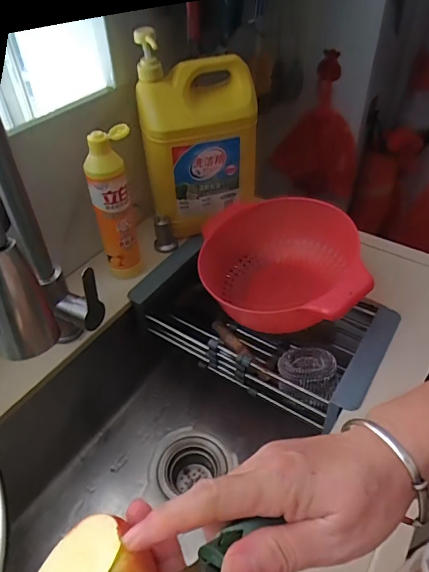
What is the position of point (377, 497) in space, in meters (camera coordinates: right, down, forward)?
(0.081, 0.106, 0.216)

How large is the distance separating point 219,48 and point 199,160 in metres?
0.20

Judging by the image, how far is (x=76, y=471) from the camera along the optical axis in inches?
27.38

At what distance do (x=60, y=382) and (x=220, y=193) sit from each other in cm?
42.2

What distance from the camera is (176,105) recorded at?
2.058ft

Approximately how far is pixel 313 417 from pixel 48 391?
1.446ft

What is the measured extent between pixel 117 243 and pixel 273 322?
0.26 metres

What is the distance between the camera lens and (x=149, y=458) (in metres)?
0.70

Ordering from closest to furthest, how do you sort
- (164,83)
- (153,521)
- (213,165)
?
(153,521) → (164,83) → (213,165)

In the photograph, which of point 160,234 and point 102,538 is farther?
point 160,234

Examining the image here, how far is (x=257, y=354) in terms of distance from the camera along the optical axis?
27.41 inches

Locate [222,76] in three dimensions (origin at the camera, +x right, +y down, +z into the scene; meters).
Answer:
(0.011, -0.314, 0.649)

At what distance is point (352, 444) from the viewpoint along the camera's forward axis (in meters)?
0.24

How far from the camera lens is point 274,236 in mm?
723

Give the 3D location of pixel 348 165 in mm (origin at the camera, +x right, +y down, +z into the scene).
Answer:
(367, -330, 1183)

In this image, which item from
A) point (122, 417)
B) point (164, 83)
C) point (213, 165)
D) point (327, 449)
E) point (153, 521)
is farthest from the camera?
point (122, 417)

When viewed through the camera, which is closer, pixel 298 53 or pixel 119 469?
pixel 119 469

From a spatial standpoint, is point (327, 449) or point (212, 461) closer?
point (327, 449)

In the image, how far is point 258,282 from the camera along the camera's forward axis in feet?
2.40

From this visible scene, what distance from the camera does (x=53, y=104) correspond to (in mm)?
857

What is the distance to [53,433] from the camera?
2.411ft

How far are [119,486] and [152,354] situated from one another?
0.706 ft

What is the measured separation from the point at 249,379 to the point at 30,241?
34.9cm
